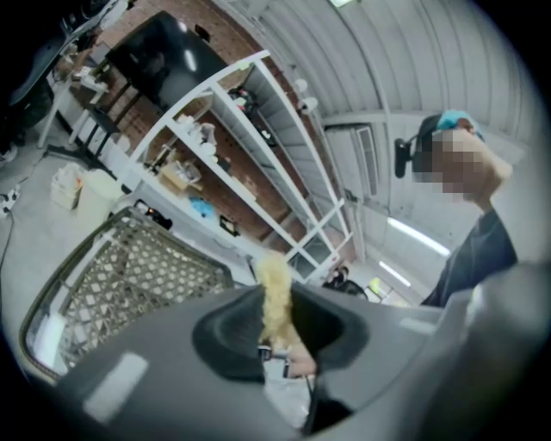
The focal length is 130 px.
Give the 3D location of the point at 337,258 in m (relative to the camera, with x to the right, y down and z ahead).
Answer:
(1.336, 0.842, 2.594)

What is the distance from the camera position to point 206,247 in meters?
1.44

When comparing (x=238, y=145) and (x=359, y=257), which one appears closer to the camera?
(x=238, y=145)

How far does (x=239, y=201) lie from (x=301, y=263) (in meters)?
1.76

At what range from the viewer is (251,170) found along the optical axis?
63.03 inches

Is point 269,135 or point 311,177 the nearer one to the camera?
point 269,135

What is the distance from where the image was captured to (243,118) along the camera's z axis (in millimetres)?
800

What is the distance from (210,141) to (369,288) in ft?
19.99

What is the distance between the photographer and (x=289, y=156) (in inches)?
65.96

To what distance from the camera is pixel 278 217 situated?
2107mm

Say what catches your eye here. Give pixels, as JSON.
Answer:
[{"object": "sponge", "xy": [276, 289]}]

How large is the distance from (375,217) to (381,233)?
630 mm

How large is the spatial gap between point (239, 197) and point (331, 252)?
189.6 centimetres

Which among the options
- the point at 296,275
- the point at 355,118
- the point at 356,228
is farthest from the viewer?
the point at 356,228

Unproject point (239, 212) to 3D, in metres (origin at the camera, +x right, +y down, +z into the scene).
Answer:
(-0.517, -0.110, 1.792)

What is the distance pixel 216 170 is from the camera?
907 millimetres

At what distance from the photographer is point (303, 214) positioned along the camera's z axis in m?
1.93

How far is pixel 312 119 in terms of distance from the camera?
1559 millimetres
